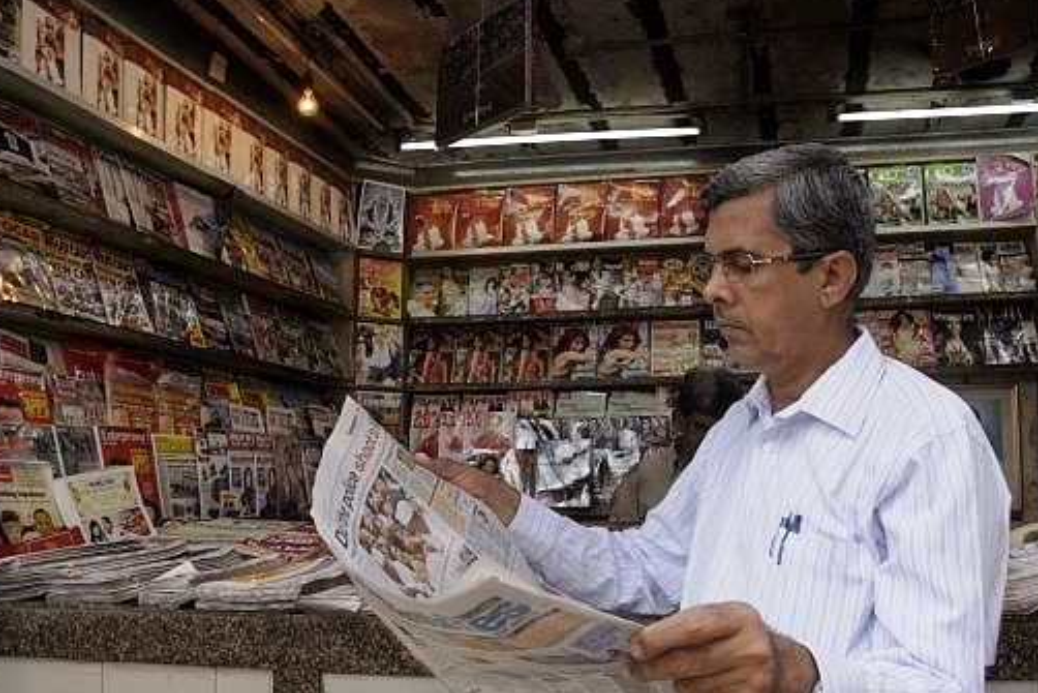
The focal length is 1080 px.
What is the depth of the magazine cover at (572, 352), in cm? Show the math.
Endpoints: (572, 324), (572, 378)
Physical size ≈ 26.0 cm
Apparent size = 378 − 324 = 54 px
Depth = focal length × physical size / apparent size = 1080 × 26.0 / 54 = 520.0 cm
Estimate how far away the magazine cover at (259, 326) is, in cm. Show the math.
Endpoints: (259, 299), (271, 362)
Physical size ≈ 25.9 cm
Apparent size = √((271 − 259)² + (362 − 299)²) = 64 px
Depth = focal length × physical size / apparent size = 1080 × 25.9 / 64 = 437.1 cm
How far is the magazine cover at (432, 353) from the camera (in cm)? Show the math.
Endpoints: (432, 328), (432, 384)
Physical size ≈ 27.7 cm
Apparent size = 384 − 328 = 56 px
Depth = focal length × physical size / apparent size = 1080 × 27.7 / 56 = 534.2 cm
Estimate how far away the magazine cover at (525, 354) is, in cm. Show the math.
Endpoints: (525, 327), (525, 382)
Physical size ≈ 27.2 cm
Apparent size = 382 − 327 = 55 px
Depth = focal length × physical size / apparent size = 1080 × 27.2 / 55 = 534.1 cm
